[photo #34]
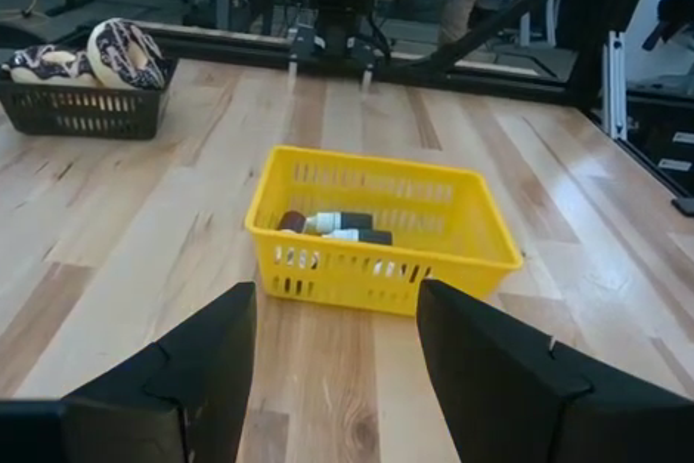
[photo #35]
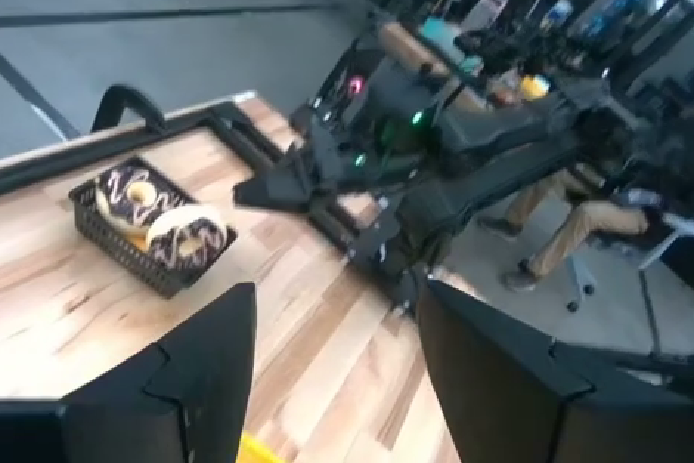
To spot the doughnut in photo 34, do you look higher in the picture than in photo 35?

yes

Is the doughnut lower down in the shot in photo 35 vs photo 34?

yes

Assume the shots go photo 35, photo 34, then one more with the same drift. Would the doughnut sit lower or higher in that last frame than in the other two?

higher

